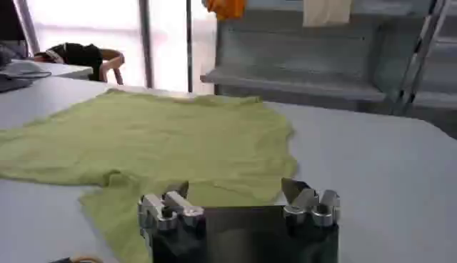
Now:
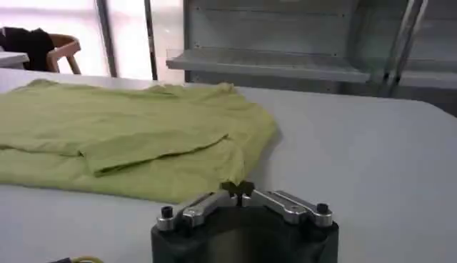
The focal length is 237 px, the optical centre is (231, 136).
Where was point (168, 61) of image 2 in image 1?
[201, 76]
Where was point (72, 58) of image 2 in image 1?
[117, 70]
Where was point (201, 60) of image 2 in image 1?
[231, 76]
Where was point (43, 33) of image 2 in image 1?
[94, 49]
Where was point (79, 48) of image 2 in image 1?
[123, 62]
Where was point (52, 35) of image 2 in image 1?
[101, 50]
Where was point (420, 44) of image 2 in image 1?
[440, 66]
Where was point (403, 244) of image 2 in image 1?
[374, 205]
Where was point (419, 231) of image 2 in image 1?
[387, 200]
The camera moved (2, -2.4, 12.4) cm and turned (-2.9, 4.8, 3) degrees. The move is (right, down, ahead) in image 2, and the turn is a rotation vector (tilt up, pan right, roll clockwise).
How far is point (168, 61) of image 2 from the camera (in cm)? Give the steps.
Same point in image 1: (201, 76)
Lens distortion: small
With the camera's turn undone = (201, 76) rotated by (2.9, -4.8, -3) degrees = (176, 64)
Parallax in x = 176 - 168 = 8 px, too small to triangulate
Depth by eye ≈ 111.4 cm
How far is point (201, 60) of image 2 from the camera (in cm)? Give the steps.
Same point in image 1: (231, 76)
Lens distortion: small
With the camera's turn undone = (231, 76) rotated by (2.9, -4.8, -3) degrees = (207, 63)
Parallax in x = 207 - 201 = 6 px, too small to triangulate
Depth by eye ≈ 111.8 cm
